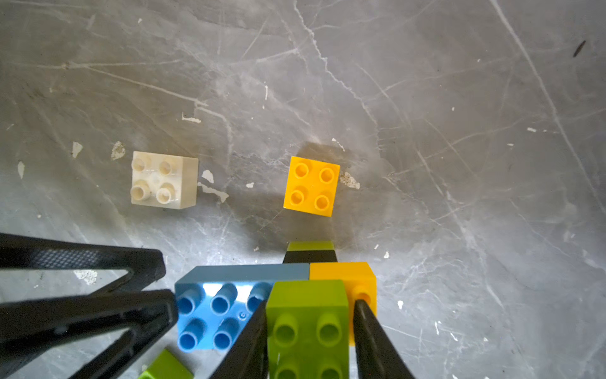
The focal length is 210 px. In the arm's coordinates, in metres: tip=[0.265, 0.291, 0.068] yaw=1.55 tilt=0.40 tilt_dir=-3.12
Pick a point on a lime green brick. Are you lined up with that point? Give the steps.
Lime green brick: at (308, 307)
Going straight down, the gripper lands at: (312, 310)
Offset right in the image ~ -0.001 m
Offset up in the image ~ 0.012 m
Image right, in the arm's axes = (cos(yaw), sin(yaw)) = (cos(1.55), sin(1.55)) = (0.021, 1.000)
Image up, in the arm's axes = (-sin(yaw), cos(yaw)) = (-1.000, 0.021)
Move = offset right * image right + offset up * image up = -0.001 * (0.021, 1.000) + 0.012 * (-1.000, 0.021) = (-0.012, -0.001) m
Goal = tip + move = (0.265, 0.291) + (-0.012, -0.001) = (0.253, 0.290) m
Length of the move = sqrt((-0.012)**2 + (-0.001)**2) = 0.012 m
Lined up (within 0.02 m)? 0.012 < 0.02, so yes
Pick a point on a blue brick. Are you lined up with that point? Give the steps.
Blue brick: at (219, 294)
Going straight down, the gripper lands at: (312, 310)
Offset right in the image ~ -0.043 m
Offset up in the image ~ 0.005 m
Image right, in the arm's axes = (cos(yaw), sin(yaw)) = (cos(1.55), sin(1.55)) = (0.021, 1.000)
Image up, in the arm's axes = (-sin(yaw), cos(yaw)) = (-1.000, 0.021)
Move = offset right * image right + offset up * image up = -0.043 * (0.021, 1.000) + 0.005 * (-1.000, 0.021) = (-0.006, -0.043) m
Goal = tip + move = (0.265, 0.291) + (-0.006, -0.043) = (0.259, 0.248) m
Length of the move = sqrt((-0.006)**2 + (-0.043)**2) = 0.043 m
Lined up (within 0.02 m)? 0.043 >= 0.02, so no
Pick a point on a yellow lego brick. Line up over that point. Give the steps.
Yellow lego brick: at (312, 175)
Going straight down, the gripper lands at: (312, 310)
Offset right in the image ~ -0.001 m
Offset up in the image ~ 0.057 m
Image right, in the arm's axes = (cos(yaw), sin(yaw)) = (cos(1.55), sin(1.55)) = (0.021, 1.000)
Image up, in the arm's axes = (-sin(yaw), cos(yaw)) = (-1.000, 0.021)
Move = offset right * image right + offset up * image up = -0.001 * (0.021, 1.000) + 0.057 * (-1.000, 0.021) = (-0.057, 0.000) m
Goal = tip + move = (0.265, 0.291) + (-0.057, 0.000) = (0.208, 0.291) m
Length of the move = sqrt((-0.057)**2 + 0.000**2) = 0.057 m
Lined up before the move (within 0.02 m)? 0.057 >= 0.02, so no
